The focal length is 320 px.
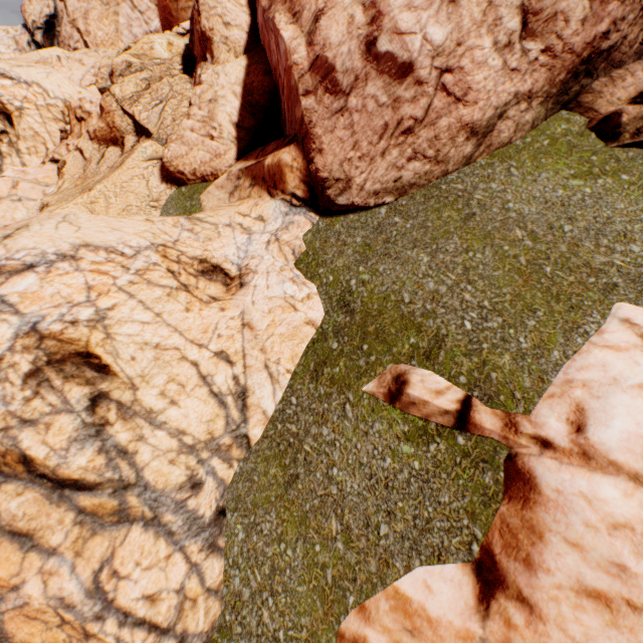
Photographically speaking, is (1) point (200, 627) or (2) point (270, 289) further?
(2) point (270, 289)

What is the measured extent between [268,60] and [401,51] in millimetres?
3211

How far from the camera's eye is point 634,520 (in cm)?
226

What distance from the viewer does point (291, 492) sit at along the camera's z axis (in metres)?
3.36

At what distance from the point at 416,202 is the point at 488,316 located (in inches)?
75.4

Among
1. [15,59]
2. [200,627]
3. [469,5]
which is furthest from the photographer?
[15,59]

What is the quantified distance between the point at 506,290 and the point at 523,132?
7.91 feet

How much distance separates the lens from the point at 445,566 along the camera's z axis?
273 centimetres

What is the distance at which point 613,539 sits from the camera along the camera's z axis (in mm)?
2254

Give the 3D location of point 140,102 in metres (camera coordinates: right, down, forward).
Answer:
(-3.99, -4.81, 7.08)

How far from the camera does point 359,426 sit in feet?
11.1

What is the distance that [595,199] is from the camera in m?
3.60

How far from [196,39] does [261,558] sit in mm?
9336

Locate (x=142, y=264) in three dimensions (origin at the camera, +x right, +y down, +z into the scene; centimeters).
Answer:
(-199, -63, 356)

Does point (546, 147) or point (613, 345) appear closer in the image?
point (613, 345)

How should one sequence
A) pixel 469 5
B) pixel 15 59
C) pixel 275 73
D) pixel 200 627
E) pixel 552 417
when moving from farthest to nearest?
pixel 15 59 → pixel 275 73 → pixel 469 5 → pixel 200 627 → pixel 552 417

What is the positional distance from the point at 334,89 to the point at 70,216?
3.81m

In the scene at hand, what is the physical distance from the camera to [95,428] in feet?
9.73

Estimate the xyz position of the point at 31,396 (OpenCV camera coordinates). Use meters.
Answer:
(-2.49, 0.64, 2.76)

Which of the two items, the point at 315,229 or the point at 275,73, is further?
the point at 275,73

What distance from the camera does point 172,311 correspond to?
3594 millimetres

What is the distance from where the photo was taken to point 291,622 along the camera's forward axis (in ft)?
9.66

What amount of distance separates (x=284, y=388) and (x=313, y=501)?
1.27 metres
